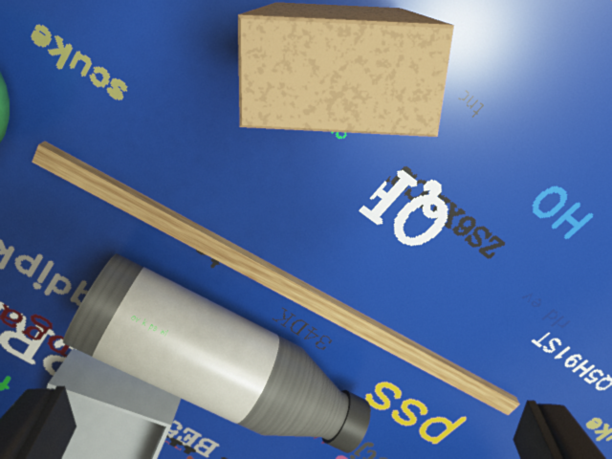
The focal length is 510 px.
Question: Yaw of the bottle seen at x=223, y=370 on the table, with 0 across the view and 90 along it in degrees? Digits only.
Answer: 31

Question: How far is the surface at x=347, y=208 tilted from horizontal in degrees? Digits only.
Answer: 0

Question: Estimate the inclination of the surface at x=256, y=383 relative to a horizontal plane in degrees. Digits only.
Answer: 34

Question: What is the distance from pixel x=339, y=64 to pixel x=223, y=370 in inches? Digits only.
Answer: 6.5

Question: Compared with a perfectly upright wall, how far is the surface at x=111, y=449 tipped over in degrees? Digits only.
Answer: 90

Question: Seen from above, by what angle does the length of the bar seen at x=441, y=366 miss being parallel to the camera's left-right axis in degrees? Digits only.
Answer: 31

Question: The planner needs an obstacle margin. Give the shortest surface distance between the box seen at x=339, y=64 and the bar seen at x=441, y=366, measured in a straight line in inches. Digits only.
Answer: 3.4

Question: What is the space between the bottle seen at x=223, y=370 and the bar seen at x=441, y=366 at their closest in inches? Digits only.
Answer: 0.8

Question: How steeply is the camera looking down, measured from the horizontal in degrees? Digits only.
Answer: 64

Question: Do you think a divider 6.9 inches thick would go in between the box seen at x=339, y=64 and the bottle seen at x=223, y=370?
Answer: nope

